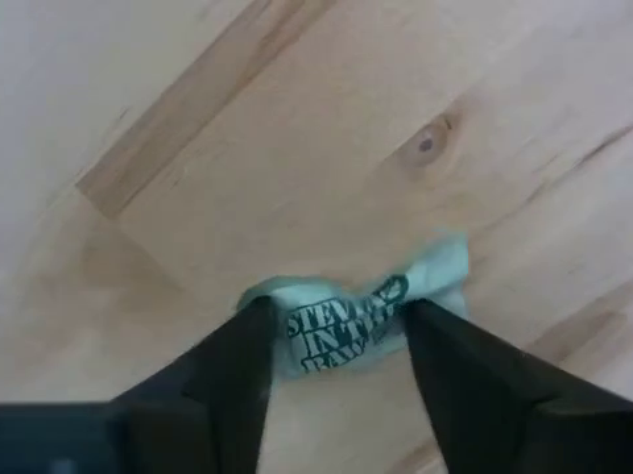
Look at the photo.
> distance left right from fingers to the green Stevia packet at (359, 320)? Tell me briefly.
That's 0.4 centimetres to the right.
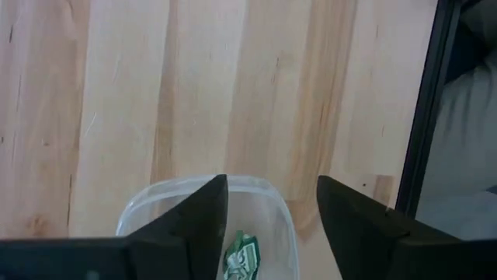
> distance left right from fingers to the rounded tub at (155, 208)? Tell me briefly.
That's 7.7 centimetres to the left.
